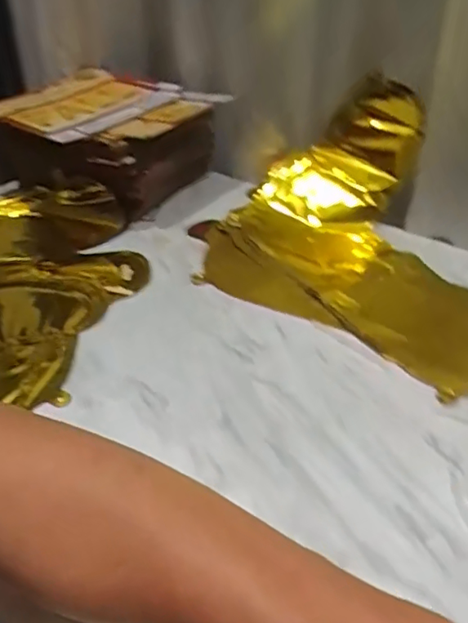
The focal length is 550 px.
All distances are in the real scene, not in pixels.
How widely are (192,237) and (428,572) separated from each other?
42.8 cm

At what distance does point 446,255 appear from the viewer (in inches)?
24.55

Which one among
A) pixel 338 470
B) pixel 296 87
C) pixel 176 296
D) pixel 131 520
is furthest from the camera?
pixel 296 87

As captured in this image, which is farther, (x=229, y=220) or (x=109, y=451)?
(x=229, y=220)

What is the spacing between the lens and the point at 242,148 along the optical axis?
0.797 metres

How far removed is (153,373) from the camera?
1.478 ft

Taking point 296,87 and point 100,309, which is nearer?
point 100,309

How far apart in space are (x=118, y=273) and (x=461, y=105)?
356 millimetres

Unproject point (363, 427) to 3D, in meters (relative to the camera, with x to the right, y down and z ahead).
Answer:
(0.095, 0.086, 0.408)

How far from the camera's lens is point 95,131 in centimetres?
63.0

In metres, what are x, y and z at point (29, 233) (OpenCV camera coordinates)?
(-0.237, -0.089, 0.638)

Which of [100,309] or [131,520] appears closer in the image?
[131,520]

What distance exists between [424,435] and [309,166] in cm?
38.2

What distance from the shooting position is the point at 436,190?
1.958ft

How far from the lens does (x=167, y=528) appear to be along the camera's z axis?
21.6 centimetres

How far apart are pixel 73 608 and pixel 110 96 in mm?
621

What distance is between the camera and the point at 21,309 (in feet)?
1.685

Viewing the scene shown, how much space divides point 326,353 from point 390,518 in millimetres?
158

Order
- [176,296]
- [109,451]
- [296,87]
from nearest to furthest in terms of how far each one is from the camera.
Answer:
[109,451]
[176,296]
[296,87]

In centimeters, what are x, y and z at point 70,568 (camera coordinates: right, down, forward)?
(-6.6, 10.4, 21.3)

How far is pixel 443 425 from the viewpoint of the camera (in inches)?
16.19

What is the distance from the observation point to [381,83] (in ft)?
2.035

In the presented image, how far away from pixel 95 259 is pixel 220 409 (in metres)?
0.252
